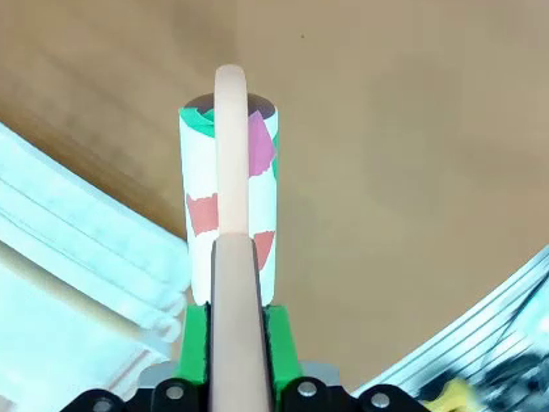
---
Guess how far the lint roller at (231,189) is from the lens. 6.4 inches
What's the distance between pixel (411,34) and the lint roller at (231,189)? 9.5 inches
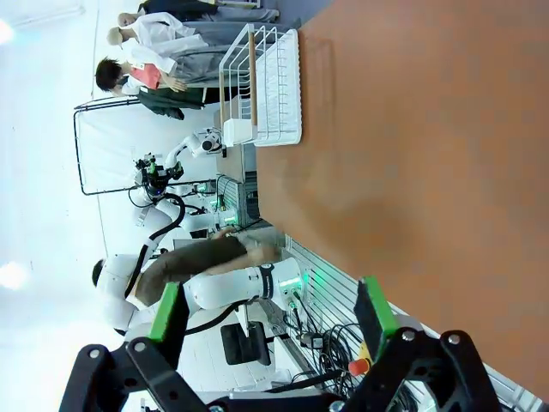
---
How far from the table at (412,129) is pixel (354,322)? 22.3 inches
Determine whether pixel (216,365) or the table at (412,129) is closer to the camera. the table at (412,129)
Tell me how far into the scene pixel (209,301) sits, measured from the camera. 38.9 inches
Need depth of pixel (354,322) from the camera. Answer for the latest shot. 31.6 inches
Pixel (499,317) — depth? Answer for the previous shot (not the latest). 23.3 inches
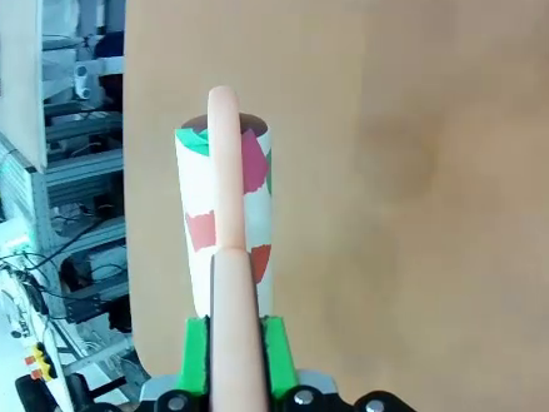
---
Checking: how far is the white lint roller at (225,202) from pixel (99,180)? 64.0 inches
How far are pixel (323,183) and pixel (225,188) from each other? 6.7 inches
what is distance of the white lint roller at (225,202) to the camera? 7.0 inches
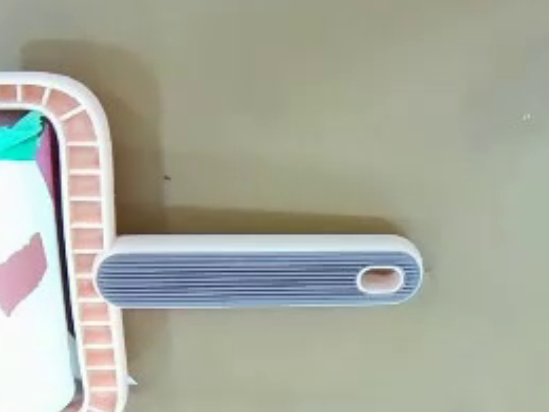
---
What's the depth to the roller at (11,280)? 10.0 inches
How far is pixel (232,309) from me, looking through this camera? 11.5 inches
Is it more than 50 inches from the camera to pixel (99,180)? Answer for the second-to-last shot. yes
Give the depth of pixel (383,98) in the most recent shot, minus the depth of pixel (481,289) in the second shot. -2.4 inches
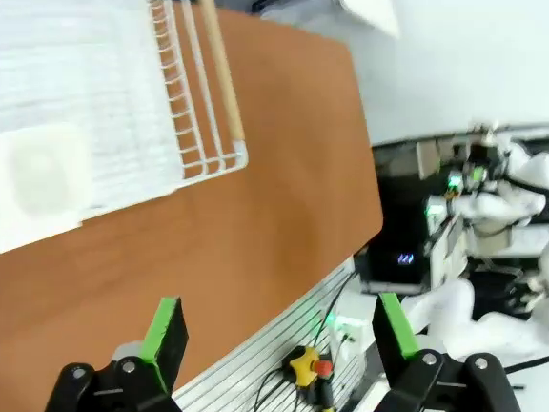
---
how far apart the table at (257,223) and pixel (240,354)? 11.1 inches
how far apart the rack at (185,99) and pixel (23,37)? 10.1 inches
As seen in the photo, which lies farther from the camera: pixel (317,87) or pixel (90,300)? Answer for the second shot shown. pixel (90,300)
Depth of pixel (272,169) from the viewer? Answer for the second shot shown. 43.3 inches
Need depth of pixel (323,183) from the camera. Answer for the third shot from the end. 13.3 inches
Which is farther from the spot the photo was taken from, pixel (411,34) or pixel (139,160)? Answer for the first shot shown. pixel (139,160)
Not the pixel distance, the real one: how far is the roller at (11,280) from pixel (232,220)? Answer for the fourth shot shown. 3.3 inches
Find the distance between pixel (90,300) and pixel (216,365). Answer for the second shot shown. 72.0 inches
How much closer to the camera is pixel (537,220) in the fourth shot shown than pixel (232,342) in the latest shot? 10.1 inches
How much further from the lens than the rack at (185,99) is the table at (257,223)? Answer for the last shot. 4.3 inches
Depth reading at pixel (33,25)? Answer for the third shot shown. 45.0 inches
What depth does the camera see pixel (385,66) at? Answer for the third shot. 11.0 inches
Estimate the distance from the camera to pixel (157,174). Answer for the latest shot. 17.5 inches
